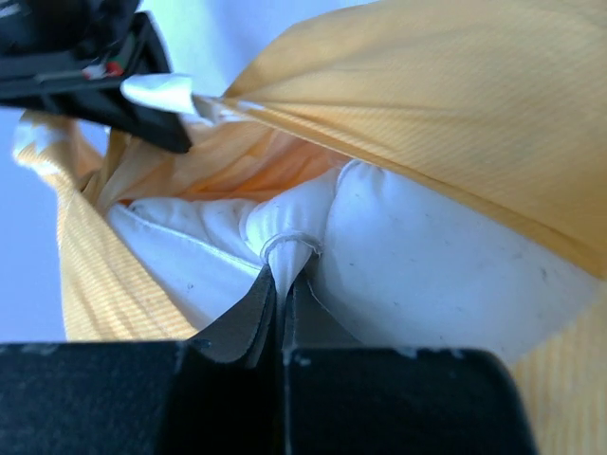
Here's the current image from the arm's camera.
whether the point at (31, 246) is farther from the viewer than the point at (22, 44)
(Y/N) Y
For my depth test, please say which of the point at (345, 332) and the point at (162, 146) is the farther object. The point at (162, 146) sits farther back.
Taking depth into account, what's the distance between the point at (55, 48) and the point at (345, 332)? It's about 0.202 m.
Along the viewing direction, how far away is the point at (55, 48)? 0.185 m, roughly.
